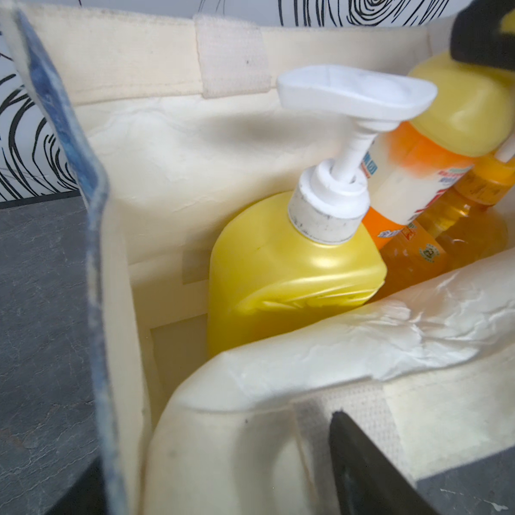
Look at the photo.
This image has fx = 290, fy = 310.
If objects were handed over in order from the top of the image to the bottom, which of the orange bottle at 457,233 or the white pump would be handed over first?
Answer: the white pump
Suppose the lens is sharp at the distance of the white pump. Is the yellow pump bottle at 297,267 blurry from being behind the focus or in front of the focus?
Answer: behind the focus
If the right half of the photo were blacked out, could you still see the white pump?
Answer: no
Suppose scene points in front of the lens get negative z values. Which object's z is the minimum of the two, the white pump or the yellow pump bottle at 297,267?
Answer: the yellow pump bottle
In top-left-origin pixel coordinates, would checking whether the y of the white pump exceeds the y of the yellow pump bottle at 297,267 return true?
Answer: no
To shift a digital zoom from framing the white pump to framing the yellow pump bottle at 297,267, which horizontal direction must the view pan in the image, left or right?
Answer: left
